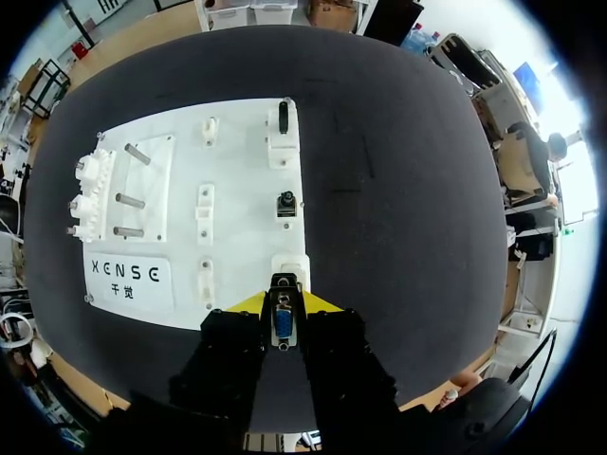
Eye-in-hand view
- How far into the scene is pixel (434, 242), counting from the camera? I need it in inches.
- Looks like 8.5 inches.
- Find the distance between pixel (392, 318) and pixel (229, 297). I need it in inches.
- 7.3 inches
- distance from pixel (344, 130) to pixel (144, 163)? I need it in inches.
- They're about 9.2 inches apart.
- Please identify which of pixel (344, 130) and pixel (229, 297) is nearest the camera.
- Pixel (229, 297) sits closer.
